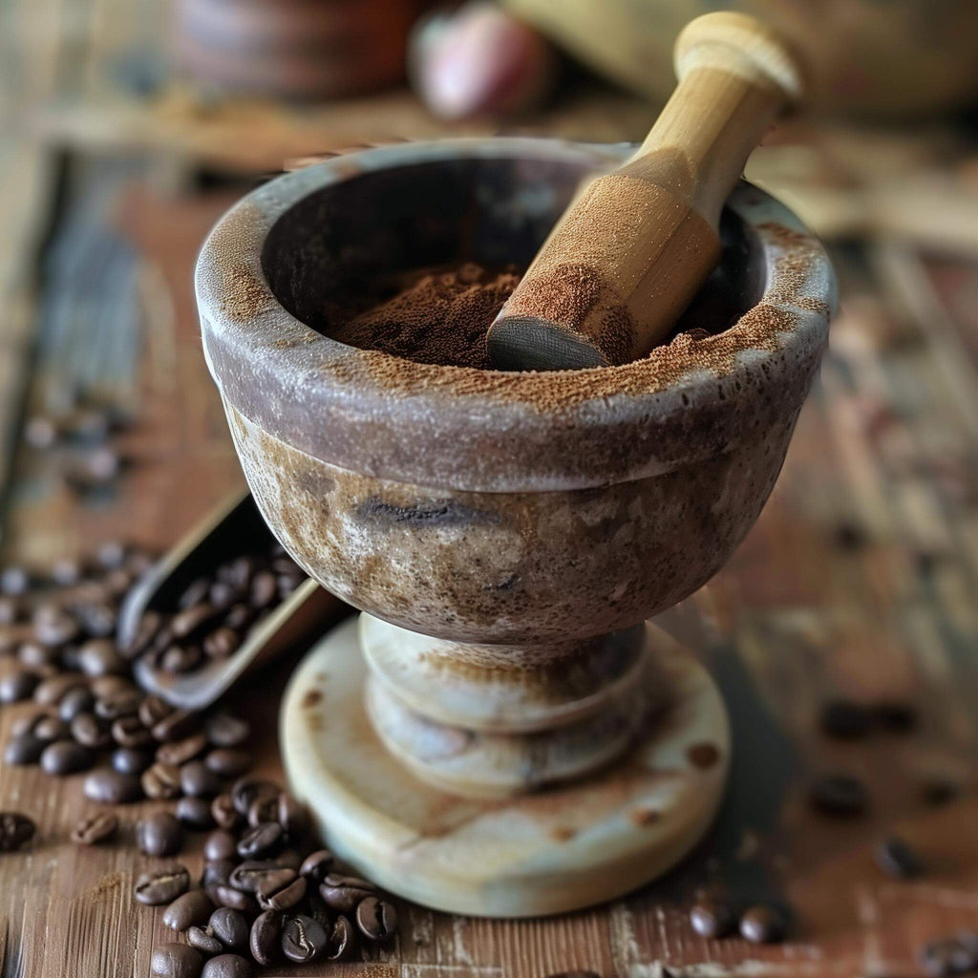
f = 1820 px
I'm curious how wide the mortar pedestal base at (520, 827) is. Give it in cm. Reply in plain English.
About 9.0 centimeters, judging by the image.
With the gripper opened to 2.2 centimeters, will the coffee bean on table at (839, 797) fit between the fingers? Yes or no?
Yes
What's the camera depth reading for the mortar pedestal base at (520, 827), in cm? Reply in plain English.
The mortar pedestal base at (520, 827) sits about 37.6 centimeters away.
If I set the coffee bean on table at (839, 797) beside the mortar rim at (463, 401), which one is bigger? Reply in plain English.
The mortar rim is bigger.
